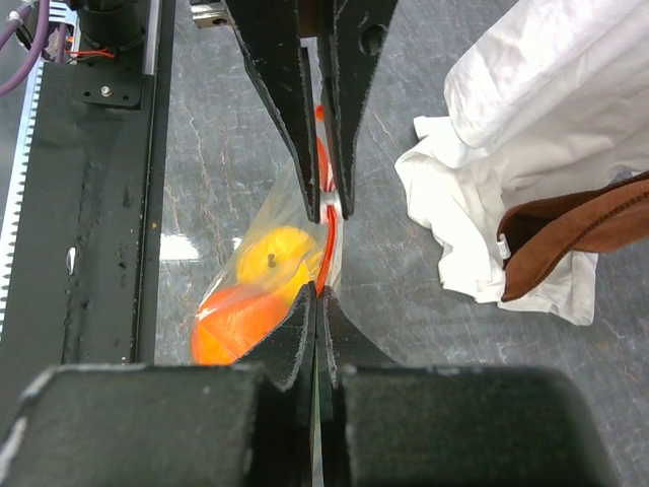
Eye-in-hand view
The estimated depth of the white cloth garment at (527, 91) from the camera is 11.8 inches.
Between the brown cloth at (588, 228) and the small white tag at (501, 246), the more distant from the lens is the small white tag.
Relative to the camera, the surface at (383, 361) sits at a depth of 3.2 inches.
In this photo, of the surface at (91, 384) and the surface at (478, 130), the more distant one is the surface at (478, 130).
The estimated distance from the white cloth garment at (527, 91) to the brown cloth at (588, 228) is 4.9 inches.
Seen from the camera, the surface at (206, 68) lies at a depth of 19.5 inches.
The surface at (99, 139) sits 17.2 inches from the camera.
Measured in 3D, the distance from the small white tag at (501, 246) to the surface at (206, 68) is 16.5 inches.
